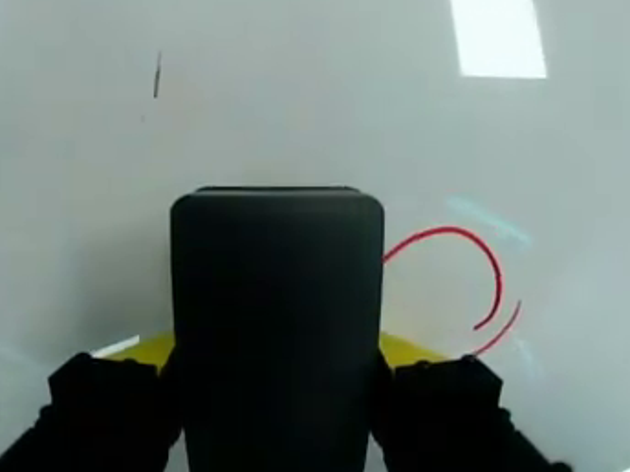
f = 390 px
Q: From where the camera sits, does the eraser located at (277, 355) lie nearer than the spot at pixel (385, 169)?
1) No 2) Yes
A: 2)
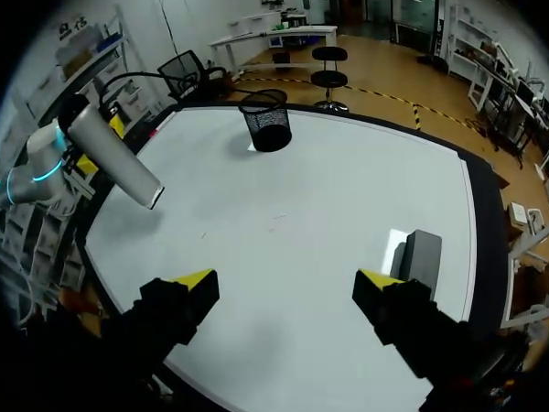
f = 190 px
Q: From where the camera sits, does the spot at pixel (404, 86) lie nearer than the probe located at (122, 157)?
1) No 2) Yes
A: 1)
